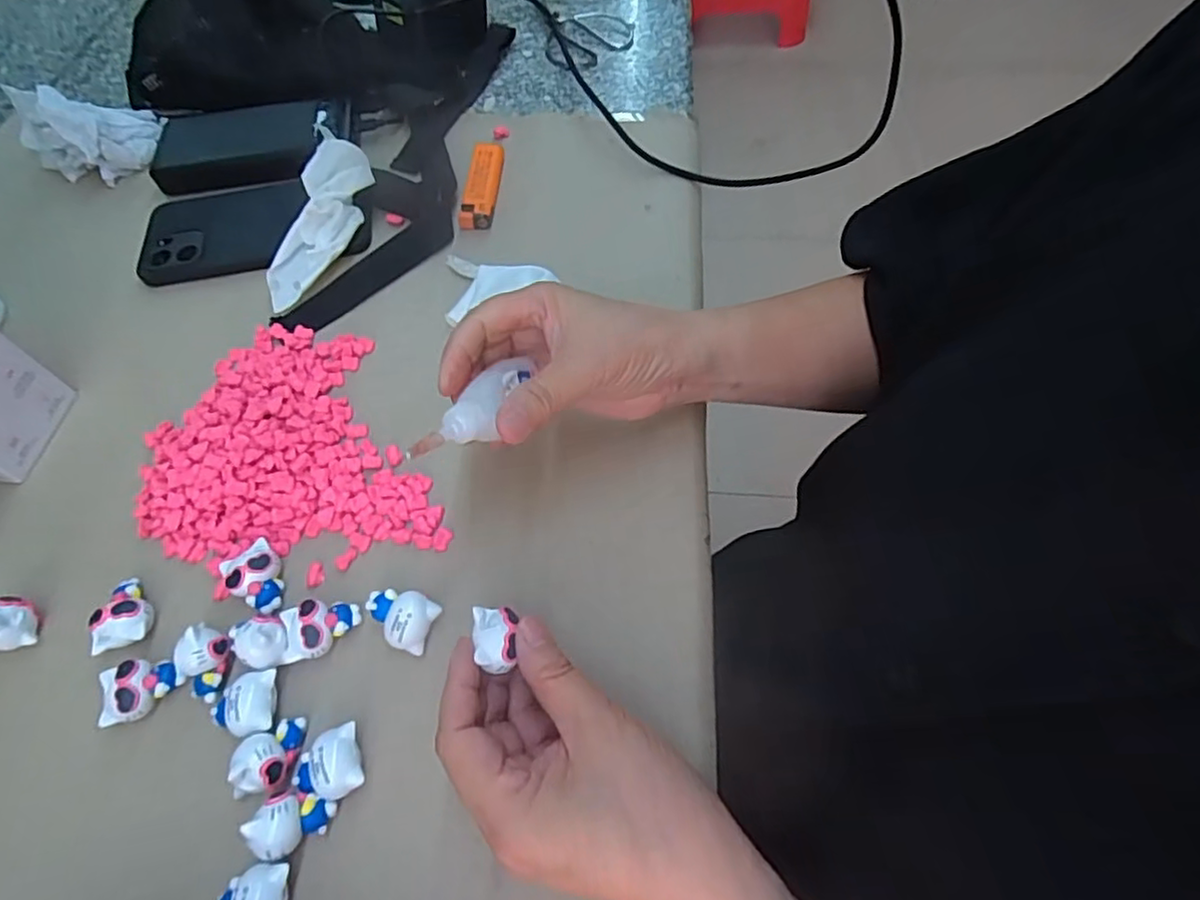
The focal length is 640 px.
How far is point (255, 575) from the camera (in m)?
0.31
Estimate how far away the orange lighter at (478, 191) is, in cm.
47.0
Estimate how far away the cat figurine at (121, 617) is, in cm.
31.7
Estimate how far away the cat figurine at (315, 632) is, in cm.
30.6
